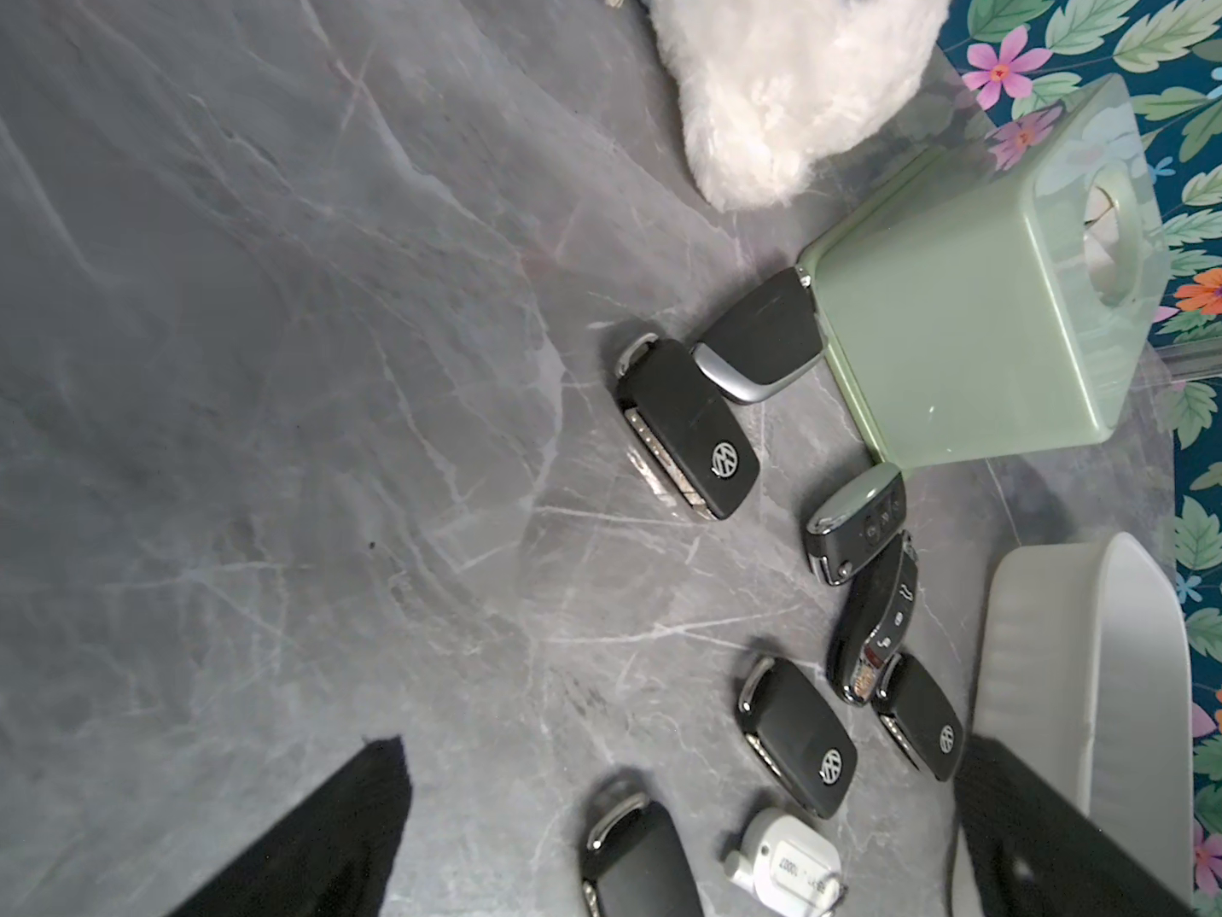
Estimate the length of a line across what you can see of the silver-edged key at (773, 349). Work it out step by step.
Physical size ≈ 3.8 cm
Edge pixels: (738, 300), (794, 379)
Apparent size = √((794 − 738)² + (379 − 300)²) = 97 px
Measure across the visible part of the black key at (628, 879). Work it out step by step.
Physical size ≈ 3.4 cm
Edge pixels: (583, 892), (689, 864)
Apparent size = √((689 − 583)² + (892 − 864)²) = 110 px
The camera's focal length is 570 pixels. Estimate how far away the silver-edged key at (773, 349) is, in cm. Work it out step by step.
Depth = focal length × physical size / apparent size = 570 × 3.8 / 97 = 22.3 cm
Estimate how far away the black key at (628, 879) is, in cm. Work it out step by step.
Depth = focal length × physical size / apparent size = 570 × 3.4 / 110 = 17.6 cm
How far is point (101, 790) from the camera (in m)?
0.118
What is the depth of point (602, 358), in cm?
20.2
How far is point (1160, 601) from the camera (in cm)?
35.6
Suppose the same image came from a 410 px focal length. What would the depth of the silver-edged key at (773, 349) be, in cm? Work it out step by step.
Depth = focal length × physical size / apparent size = 410 × 3.8 / 97 = 16.1 cm
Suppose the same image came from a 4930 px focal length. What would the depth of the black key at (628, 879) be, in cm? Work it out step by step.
Depth = focal length × physical size / apparent size = 4930 × 3.4 / 110 = 152.4 cm
